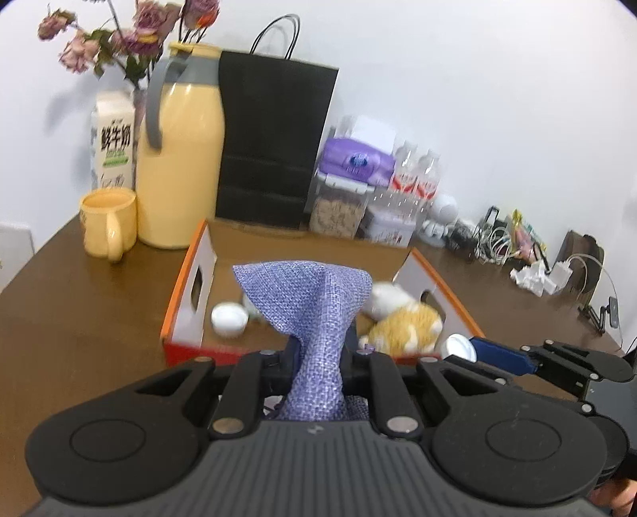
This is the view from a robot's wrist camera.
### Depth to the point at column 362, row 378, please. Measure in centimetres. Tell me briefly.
The depth is 9.8 centimeters.

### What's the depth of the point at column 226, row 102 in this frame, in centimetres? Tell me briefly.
Estimated at 46.2 centimeters.

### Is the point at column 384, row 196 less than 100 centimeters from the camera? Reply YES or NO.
YES

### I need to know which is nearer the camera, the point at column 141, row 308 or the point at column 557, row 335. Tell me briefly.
The point at column 141, row 308 is the nearer one.

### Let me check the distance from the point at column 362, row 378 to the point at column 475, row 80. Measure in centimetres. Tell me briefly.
That's roughly 79.2 centimeters.

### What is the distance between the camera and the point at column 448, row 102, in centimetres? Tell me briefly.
Roughly 59.6 centimeters.

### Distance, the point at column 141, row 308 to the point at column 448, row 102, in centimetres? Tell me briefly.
About 75.4 centimeters apart.

